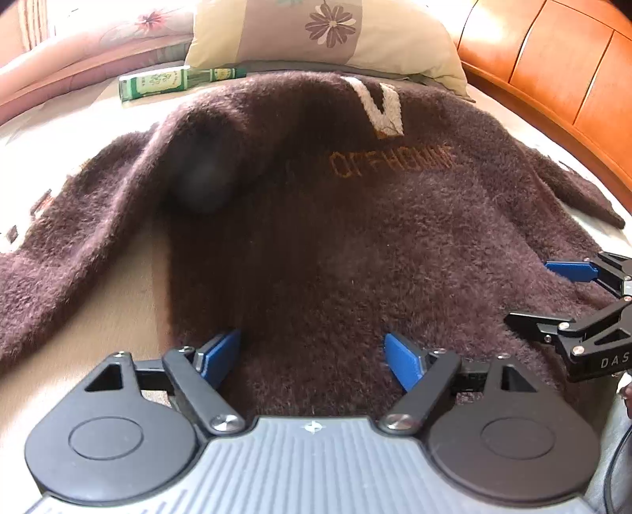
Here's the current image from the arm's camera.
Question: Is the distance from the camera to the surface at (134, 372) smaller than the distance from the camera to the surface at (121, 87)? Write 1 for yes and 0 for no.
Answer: 1

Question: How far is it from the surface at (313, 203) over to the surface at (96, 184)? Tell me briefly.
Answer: Around 17.6 cm.

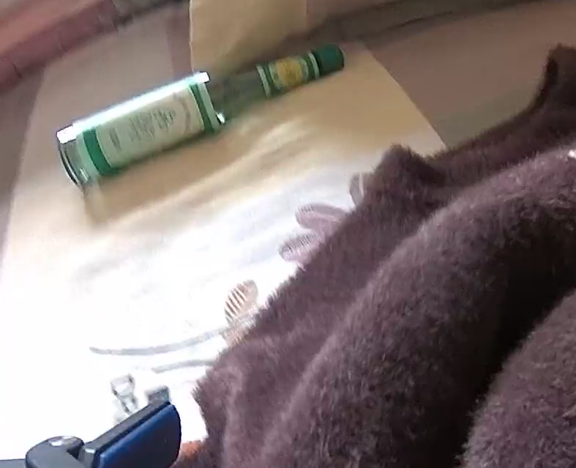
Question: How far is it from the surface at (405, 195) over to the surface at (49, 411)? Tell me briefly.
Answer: Around 24.1 cm.

